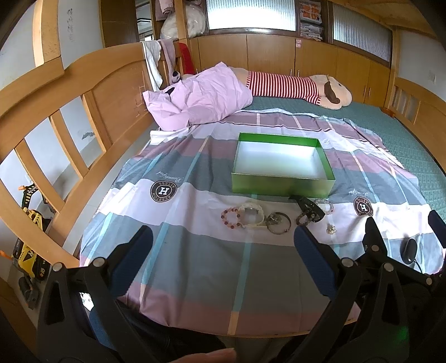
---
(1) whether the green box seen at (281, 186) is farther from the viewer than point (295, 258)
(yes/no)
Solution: Yes
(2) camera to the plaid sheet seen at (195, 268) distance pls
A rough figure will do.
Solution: 32 cm
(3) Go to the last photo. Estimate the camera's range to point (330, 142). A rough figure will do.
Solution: 63 cm
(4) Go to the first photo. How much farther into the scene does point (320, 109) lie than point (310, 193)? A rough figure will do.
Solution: 50 cm
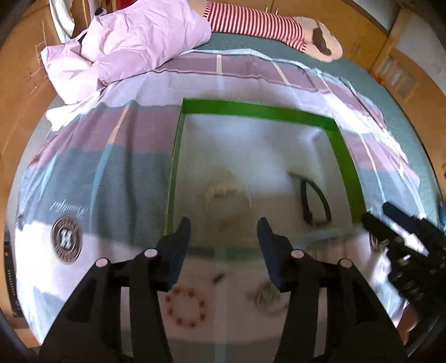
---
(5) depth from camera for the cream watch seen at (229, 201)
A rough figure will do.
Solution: 25 cm
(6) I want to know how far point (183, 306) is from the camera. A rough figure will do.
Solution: 18 cm
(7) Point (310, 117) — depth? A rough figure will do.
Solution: 27 cm
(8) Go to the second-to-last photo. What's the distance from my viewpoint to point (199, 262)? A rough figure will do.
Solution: 33 cm
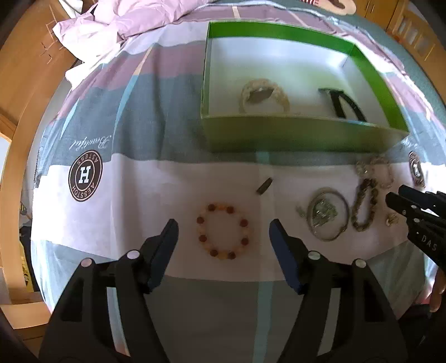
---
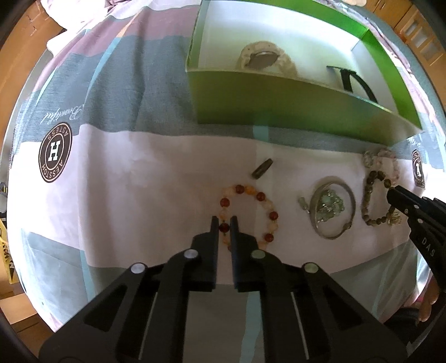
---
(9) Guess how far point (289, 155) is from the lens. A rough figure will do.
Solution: 15 cm
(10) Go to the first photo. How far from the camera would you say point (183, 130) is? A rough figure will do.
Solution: 70 cm
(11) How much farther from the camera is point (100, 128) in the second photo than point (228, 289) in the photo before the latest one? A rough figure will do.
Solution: 12 cm
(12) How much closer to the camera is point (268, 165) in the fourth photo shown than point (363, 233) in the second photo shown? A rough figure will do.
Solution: 10 cm
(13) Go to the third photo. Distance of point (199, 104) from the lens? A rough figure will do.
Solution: 22 cm
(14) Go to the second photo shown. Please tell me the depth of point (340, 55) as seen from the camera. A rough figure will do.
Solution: 65 cm
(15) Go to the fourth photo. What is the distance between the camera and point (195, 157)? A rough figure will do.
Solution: 15 cm
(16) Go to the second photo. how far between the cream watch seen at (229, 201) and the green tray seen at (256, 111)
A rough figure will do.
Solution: 15 cm
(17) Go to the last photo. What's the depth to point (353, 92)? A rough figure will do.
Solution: 16 cm
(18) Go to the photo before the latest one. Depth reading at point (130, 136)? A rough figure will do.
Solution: 21 cm
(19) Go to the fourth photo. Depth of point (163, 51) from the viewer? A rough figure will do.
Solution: 17 cm
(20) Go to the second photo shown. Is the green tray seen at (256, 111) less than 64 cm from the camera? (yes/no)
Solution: Yes
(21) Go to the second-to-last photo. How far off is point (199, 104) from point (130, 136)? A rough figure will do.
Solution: 10 cm
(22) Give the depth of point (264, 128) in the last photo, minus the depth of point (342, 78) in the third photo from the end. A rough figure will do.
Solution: -35 cm
